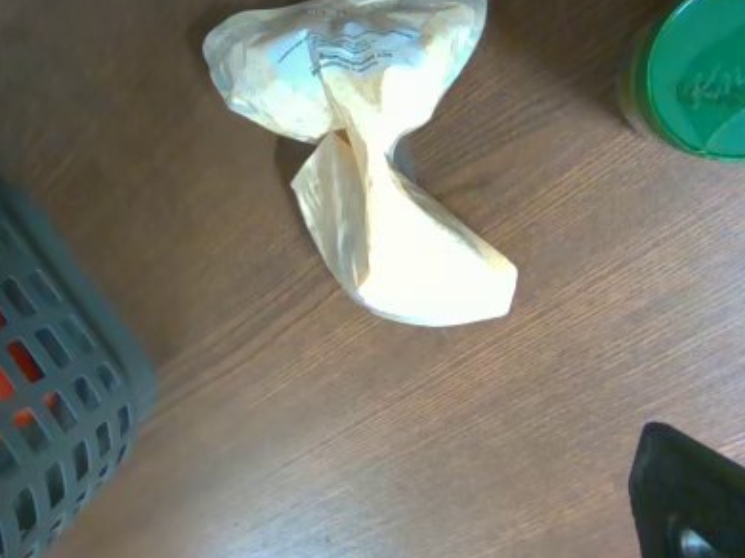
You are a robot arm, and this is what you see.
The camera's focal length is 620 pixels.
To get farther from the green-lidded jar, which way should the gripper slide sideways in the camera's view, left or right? left
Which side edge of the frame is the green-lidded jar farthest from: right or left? left
